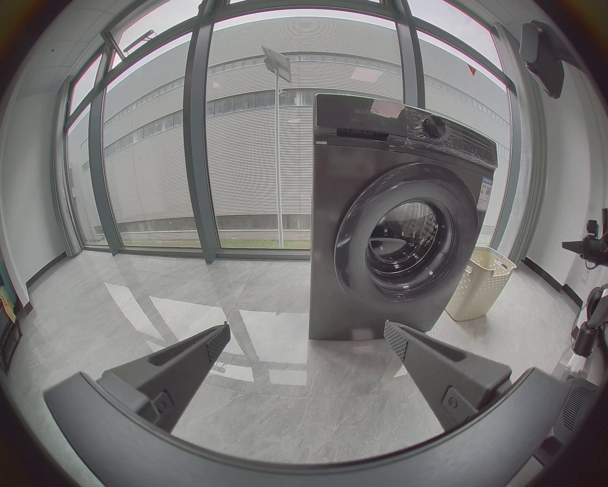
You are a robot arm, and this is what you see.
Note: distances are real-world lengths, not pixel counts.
Distance (the point at (263, 269), the point at (201, 276)): 44.5cm
straight-line distance the point at (395, 248) to the point at (346, 144): 32.3cm
viewer distance to the point at (232, 245): 130.8cm
depth reading for the point at (263, 269): 114.0cm
sensor-to-point at (395, 248) distance: 45.7cm
estimated depth of the point at (350, 245): 39.8cm
